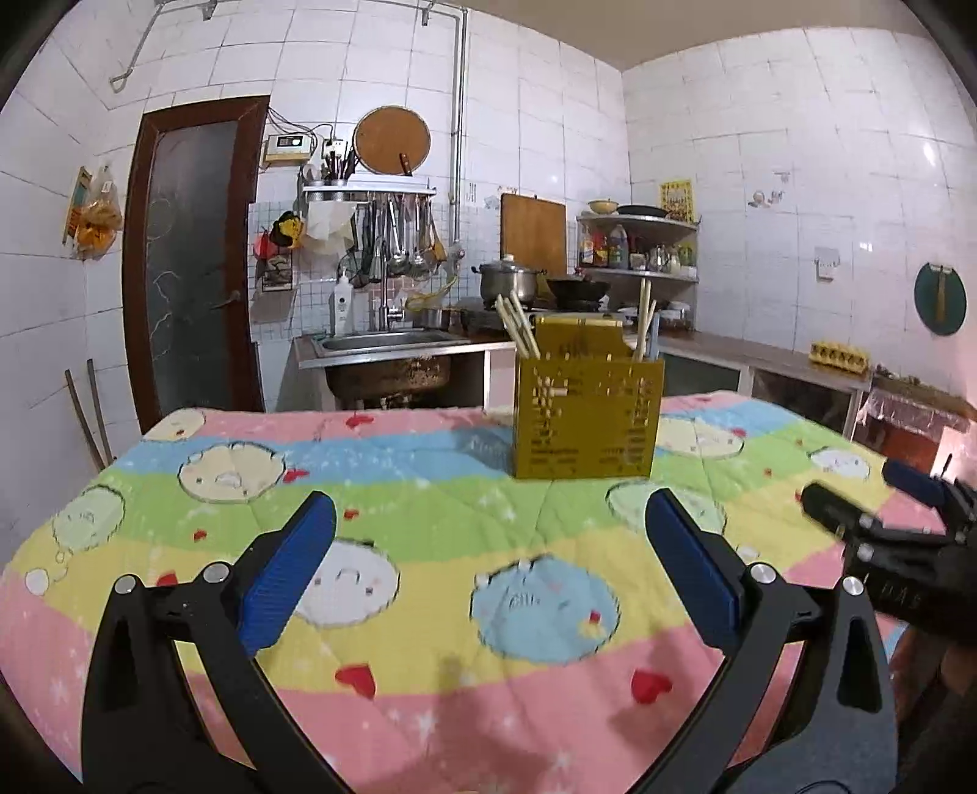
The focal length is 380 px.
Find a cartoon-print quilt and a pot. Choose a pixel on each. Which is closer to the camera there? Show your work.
Cartoon-print quilt: at (486, 632), depth ≈ 19.2 cm
Pot: at (504, 276), depth ≈ 146.6 cm
Comparison: 19.2 < 146.6
Closer: cartoon-print quilt
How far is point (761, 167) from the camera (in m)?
1.39
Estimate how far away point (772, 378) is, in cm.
127.2
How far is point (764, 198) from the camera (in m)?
1.44
